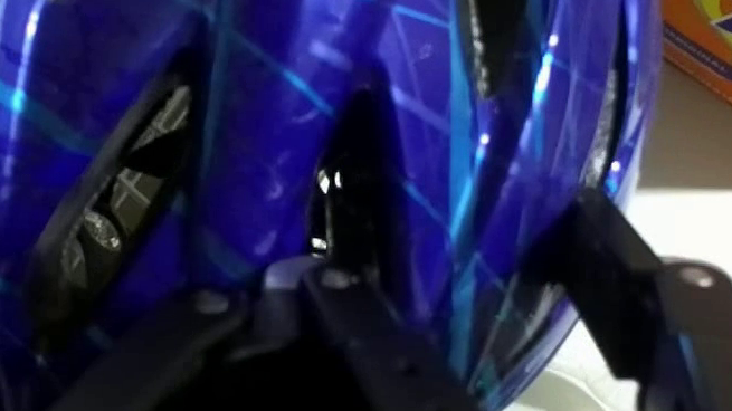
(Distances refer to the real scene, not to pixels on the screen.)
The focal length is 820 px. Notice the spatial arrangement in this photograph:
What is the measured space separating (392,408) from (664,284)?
57 mm

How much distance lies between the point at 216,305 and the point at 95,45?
4.1 cm

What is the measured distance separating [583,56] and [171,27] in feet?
0.229

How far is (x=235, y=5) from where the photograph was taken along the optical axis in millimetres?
113

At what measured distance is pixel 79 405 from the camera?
0.097 meters

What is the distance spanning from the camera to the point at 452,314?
13.5 cm

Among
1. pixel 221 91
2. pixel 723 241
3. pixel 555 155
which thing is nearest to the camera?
pixel 221 91

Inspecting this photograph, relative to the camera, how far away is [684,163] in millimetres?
557

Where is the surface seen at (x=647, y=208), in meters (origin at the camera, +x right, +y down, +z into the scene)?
(0.187, 0.001, 0.560)

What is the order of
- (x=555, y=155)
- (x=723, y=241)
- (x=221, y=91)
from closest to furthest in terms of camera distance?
1. (x=221, y=91)
2. (x=555, y=155)
3. (x=723, y=241)

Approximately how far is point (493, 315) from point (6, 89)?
0.086 metres

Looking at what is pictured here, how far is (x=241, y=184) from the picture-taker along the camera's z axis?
0.385 ft

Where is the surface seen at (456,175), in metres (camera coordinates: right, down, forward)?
(0.014, -0.005, 0.130)

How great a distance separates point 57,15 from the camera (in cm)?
11.5

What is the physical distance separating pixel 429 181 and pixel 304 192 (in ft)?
0.066

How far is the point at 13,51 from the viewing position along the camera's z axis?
0.113 m

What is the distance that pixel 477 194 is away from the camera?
134mm

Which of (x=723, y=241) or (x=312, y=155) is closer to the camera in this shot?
(x=312, y=155)

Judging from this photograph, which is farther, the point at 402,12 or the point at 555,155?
the point at 555,155

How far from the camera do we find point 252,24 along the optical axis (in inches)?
4.44

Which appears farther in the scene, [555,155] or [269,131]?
[555,155]

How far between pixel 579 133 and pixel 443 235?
0.109 feet

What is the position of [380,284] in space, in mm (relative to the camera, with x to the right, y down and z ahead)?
(2, 12, 131)
